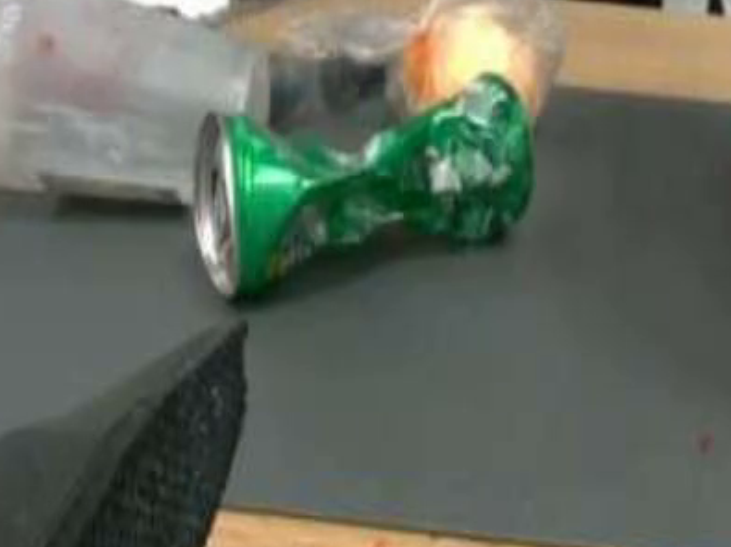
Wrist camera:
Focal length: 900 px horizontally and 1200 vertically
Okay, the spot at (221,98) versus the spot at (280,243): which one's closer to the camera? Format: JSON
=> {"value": "spot at (280,243)"}
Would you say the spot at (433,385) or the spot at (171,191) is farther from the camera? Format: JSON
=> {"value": "spot at (171,191)"}
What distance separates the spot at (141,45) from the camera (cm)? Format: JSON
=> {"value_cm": 41.2}
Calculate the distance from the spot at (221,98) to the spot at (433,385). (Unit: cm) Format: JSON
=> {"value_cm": 15.3}
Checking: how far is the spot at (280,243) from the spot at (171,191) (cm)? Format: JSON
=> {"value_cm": 9.2}
